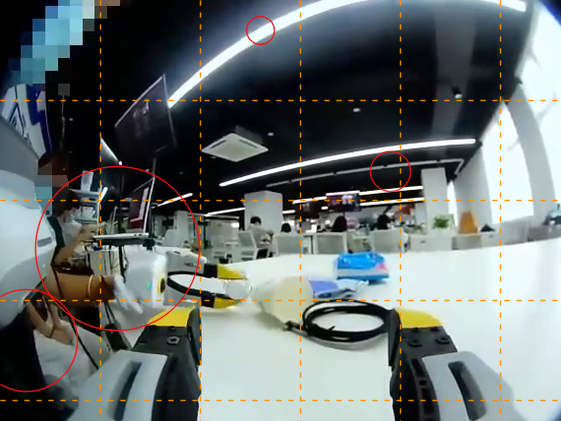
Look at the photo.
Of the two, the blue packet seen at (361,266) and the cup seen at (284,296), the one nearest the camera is the cup.
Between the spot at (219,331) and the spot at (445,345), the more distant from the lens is the spot at (219,331).
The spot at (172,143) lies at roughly seventy-nine centimetres from the camera.
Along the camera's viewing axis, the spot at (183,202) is five hundred twenty-eight centimetres out.
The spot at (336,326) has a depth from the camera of twenty-five centimetres.
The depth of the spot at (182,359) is six centimetres.
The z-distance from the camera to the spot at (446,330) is sixteen centimetres.
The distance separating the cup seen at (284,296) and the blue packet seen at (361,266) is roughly twenty-seven centimetres.
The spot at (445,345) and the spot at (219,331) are twenty-seven centimetres apart.
